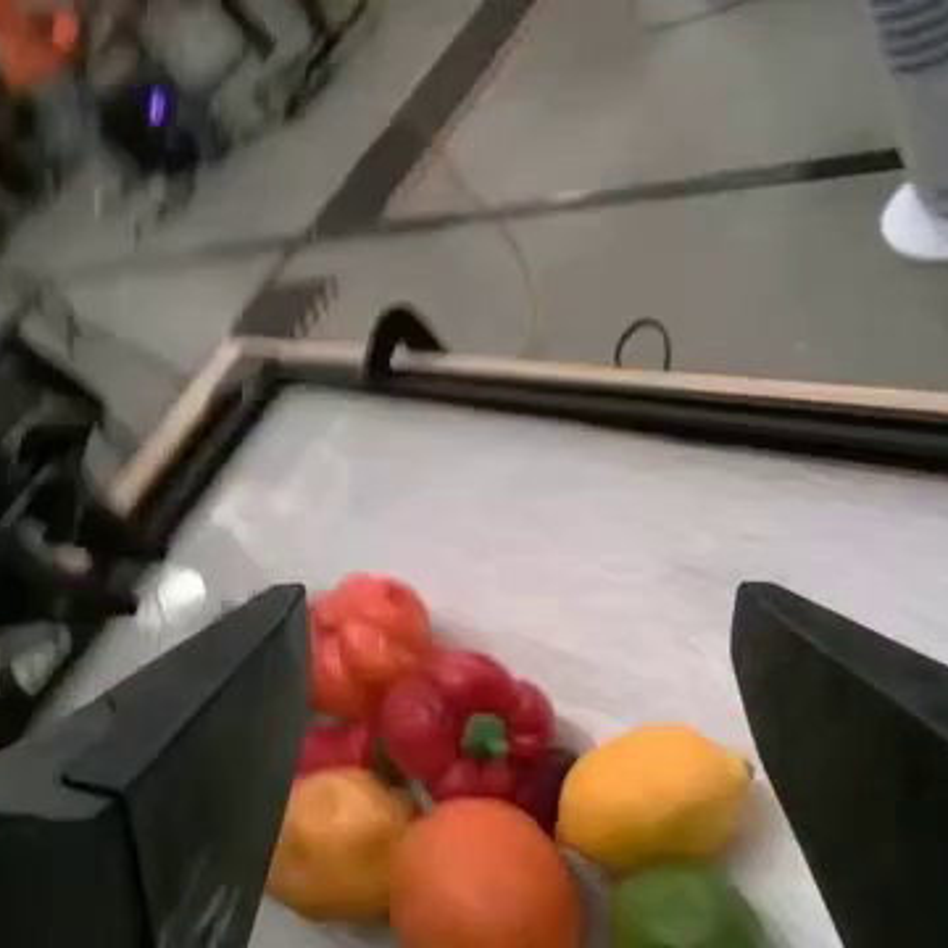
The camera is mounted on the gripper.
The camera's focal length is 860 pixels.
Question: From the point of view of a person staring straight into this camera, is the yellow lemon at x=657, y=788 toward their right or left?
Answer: left

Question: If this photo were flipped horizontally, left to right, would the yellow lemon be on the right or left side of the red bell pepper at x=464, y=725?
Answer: left

